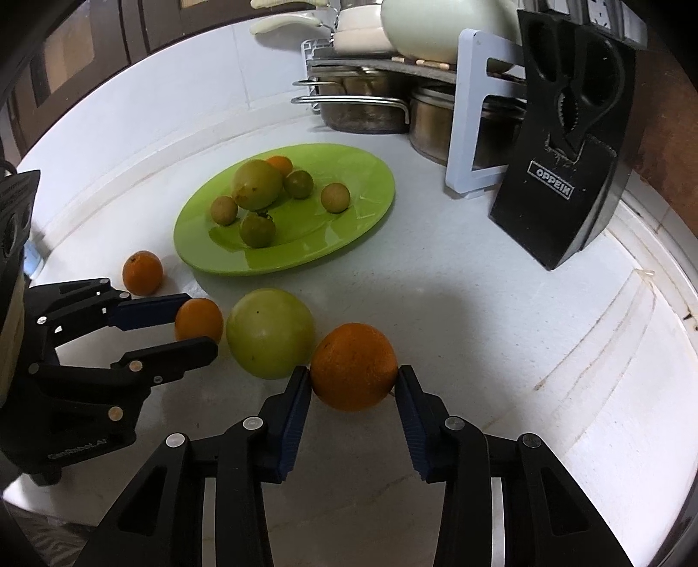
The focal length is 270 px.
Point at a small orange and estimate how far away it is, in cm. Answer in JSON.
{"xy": [354, 363], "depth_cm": 10.4}
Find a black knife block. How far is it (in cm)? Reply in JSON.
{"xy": [558, 196], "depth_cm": 14.7}
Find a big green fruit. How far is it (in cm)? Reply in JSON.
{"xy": [270, 327], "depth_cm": 12.2}
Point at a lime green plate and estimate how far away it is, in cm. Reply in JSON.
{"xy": [309, 233], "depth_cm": 21.2}
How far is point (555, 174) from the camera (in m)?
0.142
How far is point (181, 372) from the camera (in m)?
0.112
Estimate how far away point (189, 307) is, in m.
0.136
